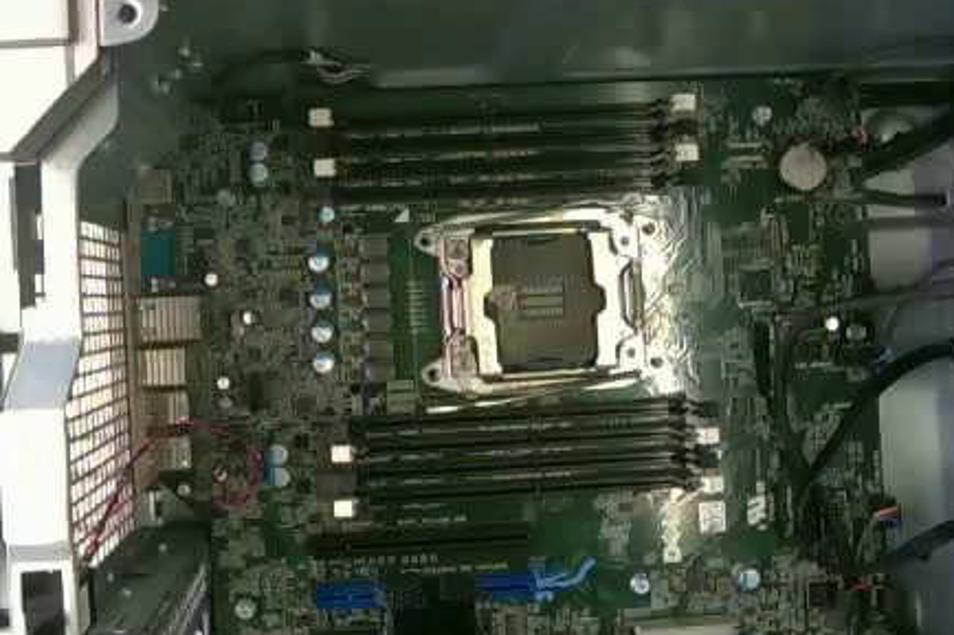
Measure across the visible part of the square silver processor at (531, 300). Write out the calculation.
True size ≈ 8.4 cm
Edges: (443, 305), (643, 295)
Apparent size = √((643 − 443)² + (305 − 295)²) = 200 px
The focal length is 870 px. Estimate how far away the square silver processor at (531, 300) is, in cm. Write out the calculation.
Depth = focal length × true size / apparent size = 870 × 8.4 / 200 = 36.5 cm
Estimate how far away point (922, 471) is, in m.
0.371
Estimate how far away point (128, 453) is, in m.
0.322
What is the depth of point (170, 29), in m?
0.249
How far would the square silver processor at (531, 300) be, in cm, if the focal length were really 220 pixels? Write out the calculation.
Depth = focal length × true size / apparent size = 220 × 8.4 / 200 = 9.2 cm
